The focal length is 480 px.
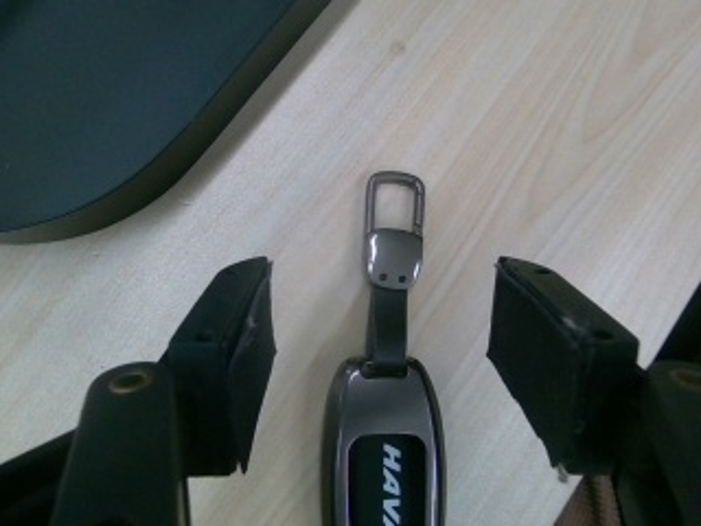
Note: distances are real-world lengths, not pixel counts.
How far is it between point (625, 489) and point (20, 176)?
189mm

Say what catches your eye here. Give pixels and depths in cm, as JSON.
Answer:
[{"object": "car key fob", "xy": [382, 439], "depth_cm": 15.4}]

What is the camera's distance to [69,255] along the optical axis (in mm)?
160

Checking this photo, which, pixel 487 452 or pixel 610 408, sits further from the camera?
pixel 487 452

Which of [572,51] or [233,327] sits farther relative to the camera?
[572,51]

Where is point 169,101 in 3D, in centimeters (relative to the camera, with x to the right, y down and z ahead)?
(-6.5, -5.8, 16.8)

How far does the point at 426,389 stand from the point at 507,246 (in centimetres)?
6.4

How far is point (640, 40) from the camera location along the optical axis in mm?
196

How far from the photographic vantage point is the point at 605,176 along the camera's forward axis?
0.622 feet

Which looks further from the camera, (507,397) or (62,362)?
(507,397)

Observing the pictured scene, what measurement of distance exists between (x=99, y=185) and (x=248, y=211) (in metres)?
0.05

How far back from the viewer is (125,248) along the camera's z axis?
16.3 centimetres

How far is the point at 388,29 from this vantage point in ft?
0.59

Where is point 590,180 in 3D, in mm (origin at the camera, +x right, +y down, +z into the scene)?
(94, -32, 189)

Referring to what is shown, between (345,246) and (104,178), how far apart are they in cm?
8.8

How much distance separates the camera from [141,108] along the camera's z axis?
6.55 inches

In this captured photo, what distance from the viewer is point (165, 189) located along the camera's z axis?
16.4cm

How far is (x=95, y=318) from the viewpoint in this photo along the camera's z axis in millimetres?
160
